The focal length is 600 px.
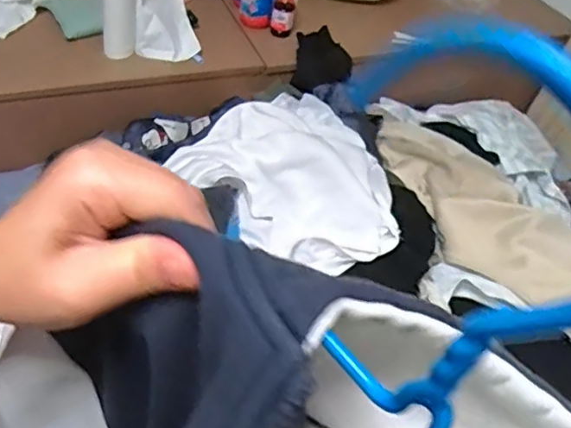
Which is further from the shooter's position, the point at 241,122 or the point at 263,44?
the point at 263,44

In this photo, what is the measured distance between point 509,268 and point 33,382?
2.473 feet

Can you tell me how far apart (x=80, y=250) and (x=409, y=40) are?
3.954 ft

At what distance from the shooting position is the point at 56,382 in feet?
0.995

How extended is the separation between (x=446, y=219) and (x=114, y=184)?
2.638 feet

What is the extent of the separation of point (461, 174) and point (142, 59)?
612 millimetres

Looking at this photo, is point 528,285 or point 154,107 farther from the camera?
point 154,107

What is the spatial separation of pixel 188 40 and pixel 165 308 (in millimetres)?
971

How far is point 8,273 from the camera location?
21.8cm

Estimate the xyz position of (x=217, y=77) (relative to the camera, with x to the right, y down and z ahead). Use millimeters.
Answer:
(-133, -265, 1129)

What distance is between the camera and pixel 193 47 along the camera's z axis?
1.120 meters

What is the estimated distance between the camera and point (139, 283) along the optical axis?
214mm

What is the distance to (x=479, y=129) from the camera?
4.290 feet

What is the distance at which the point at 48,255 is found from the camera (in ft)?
0.699

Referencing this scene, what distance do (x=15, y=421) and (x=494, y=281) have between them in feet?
2.326

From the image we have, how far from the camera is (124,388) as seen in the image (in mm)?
274

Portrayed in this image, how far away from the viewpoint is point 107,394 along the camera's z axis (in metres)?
0.293

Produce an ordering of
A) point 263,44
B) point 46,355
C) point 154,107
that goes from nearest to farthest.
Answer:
point 46,355, point 154,107, point 263,44

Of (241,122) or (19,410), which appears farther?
(241,122)

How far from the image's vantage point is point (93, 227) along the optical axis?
219 millimetres

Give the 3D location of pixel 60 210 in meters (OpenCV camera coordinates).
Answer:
(-0.084, -0.001, 0.214)

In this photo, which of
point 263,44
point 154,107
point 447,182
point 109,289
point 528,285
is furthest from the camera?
point 263,44

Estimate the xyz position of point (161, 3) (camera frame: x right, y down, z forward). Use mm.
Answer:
(-232, -396, 1072)
